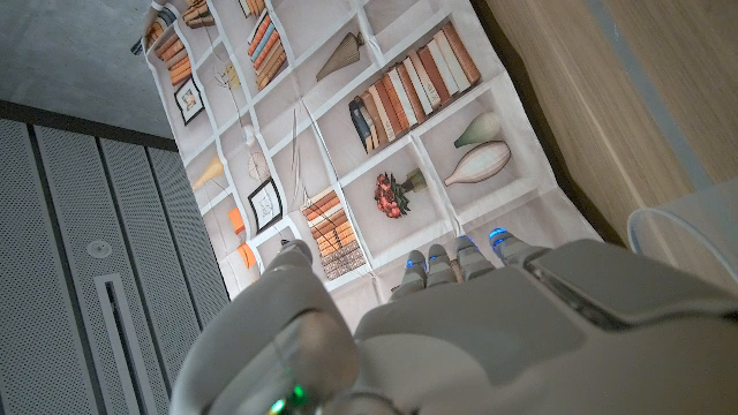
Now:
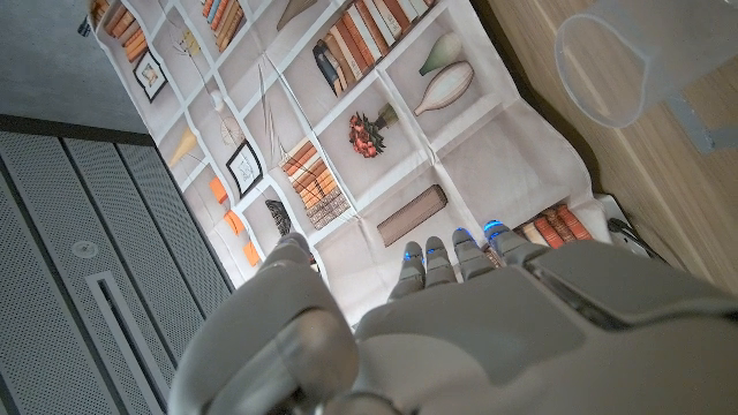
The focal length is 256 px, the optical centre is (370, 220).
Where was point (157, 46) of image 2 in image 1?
[200, 75]
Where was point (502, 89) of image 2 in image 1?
[539, 175]
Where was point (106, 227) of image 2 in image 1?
[123, 229]
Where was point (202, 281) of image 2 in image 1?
[205, 293]
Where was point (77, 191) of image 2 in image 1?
[103, 191]
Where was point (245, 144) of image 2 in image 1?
[269, 181]
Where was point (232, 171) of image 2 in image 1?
[253, 204]
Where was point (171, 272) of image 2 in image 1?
[177, 281]
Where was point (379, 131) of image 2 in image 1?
[406, 194]
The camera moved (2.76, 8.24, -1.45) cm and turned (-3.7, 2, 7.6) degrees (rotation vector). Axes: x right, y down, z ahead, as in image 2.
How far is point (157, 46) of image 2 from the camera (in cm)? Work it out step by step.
Match in image 1: (200, 75)
Lens distortion: small, but non-square pixels can throw off triangulation
Estimated depth ~ 71.9 cm
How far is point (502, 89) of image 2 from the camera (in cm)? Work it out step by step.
Match in image 1: (539, 175)
Lens distortion: small, but non-square pixels can throw off triangulation
Estimated depth ~ 47.6 cm
